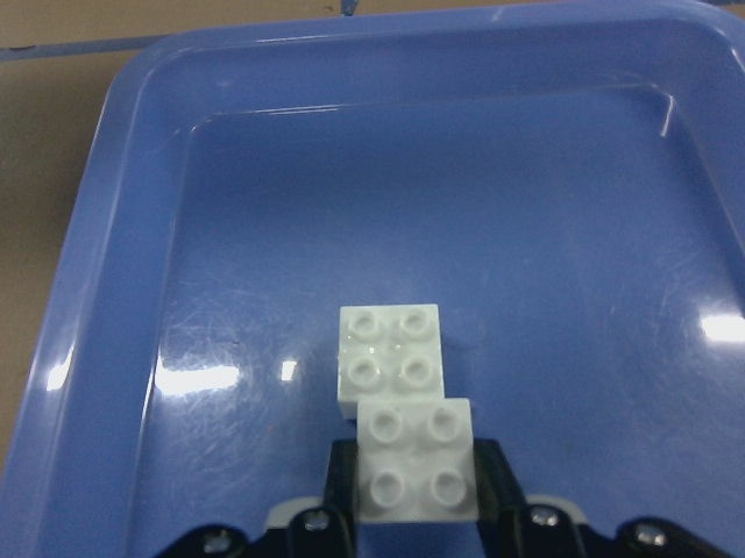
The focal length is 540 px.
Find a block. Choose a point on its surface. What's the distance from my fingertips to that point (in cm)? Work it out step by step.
Where the fingertips would meet: pixel (415, 477), depth ≈ 16.0 cm
Block: pixel (414, 470), depth ≈ 14.2 cm
Forward = object depth - fingertip depth = 14.2 - 16.0 = -1.8 cm
Right of the fingertips ≈ -0.1 cm
Down from the fingertips ≈ -0.9 cm
Straight-line distance = √(forward² + right² + down²) = √((-1.8)² + (-0.1)² + (-0.9)²) = 2.0 cm
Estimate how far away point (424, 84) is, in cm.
24.1
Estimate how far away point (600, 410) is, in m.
0.17
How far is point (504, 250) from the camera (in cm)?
20.5
